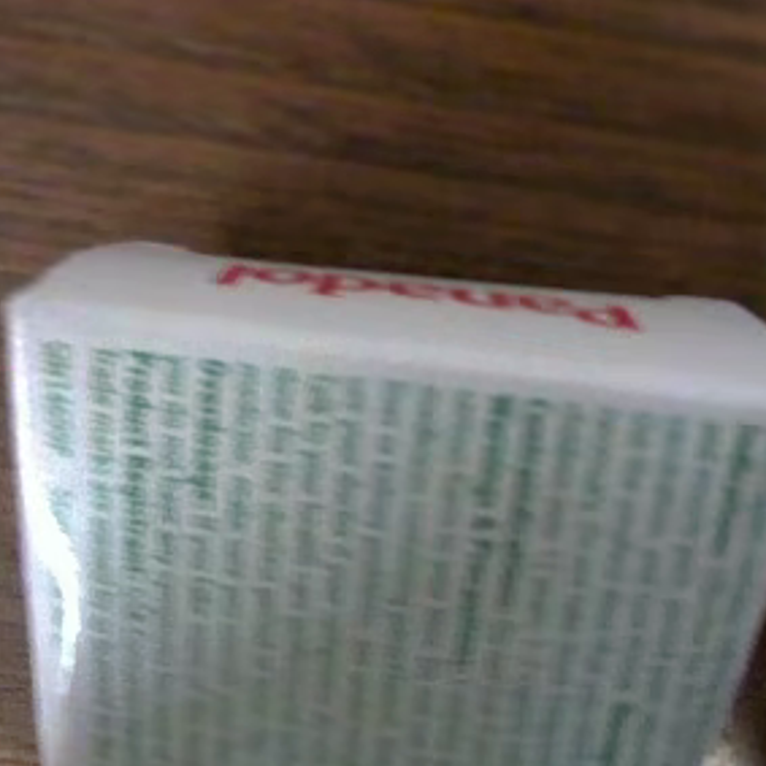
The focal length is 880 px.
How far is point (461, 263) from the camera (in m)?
0.078
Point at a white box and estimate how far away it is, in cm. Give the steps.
Pixel: (412, 496)
Opposite edges: (31, 604), (764, 604)
Span in pixels = 764 - 31 = 733 px
True span ≈ 4.7 cm
Depth = focal length · true span / span in pixels = 880 · 4.7 / 733 = 5.6 cm
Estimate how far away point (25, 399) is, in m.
0.052
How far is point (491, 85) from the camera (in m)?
0.072
